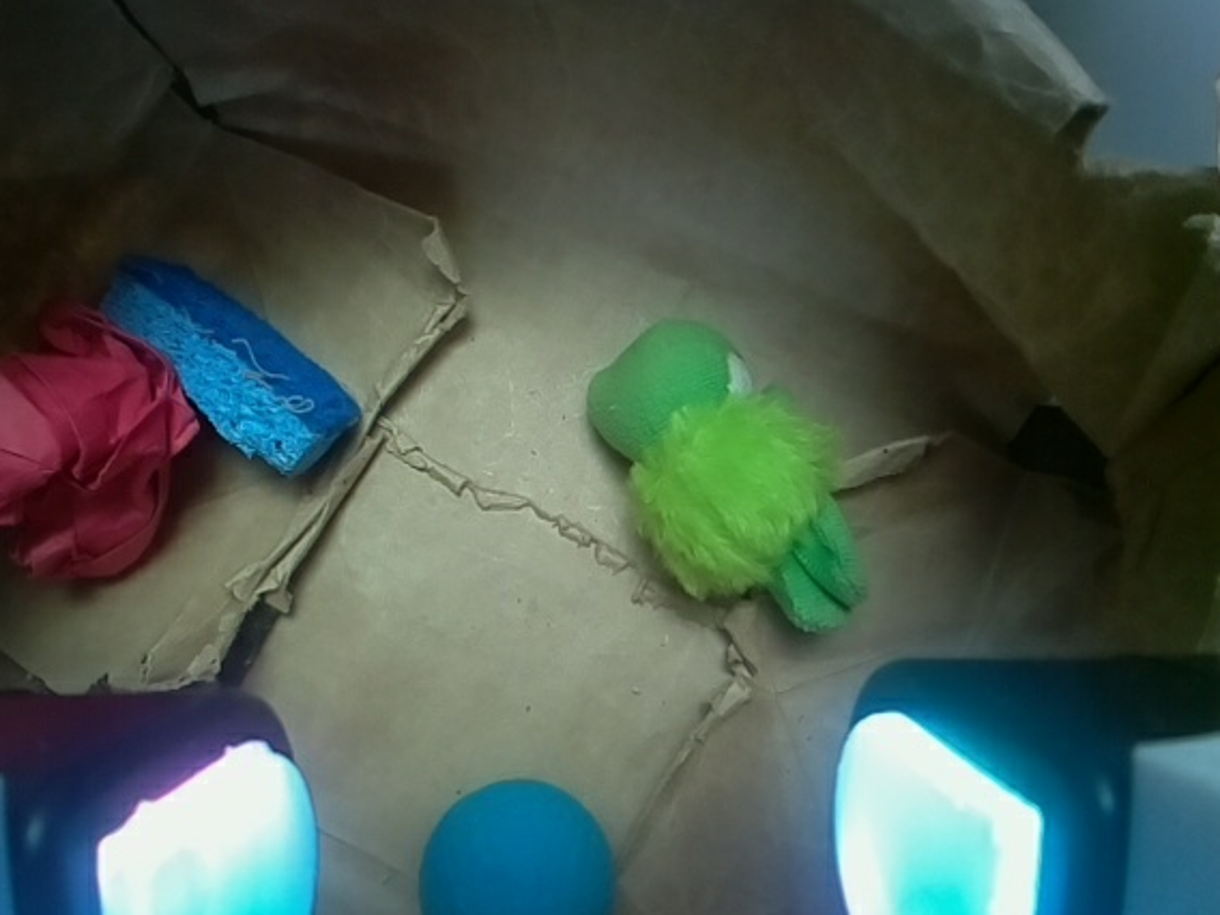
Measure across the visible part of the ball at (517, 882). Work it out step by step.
True size ≈ 3.8 cm
Opposite edges: (422, 882), (613, 882)
Size in pixels = 613 - 422 = 191 px
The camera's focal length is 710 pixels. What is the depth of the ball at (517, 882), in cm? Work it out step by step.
Depth = focal length * true size / size in pixels = 710 * 3.8 / 191 = 14.1 cm
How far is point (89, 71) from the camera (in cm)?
15.2
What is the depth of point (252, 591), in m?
0.164
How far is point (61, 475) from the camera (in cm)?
13.9
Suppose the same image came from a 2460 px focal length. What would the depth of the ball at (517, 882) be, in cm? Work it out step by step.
Depth = focal length * true size / size in pixels = 2460 * 3.8 / 191 = 48.9 cm
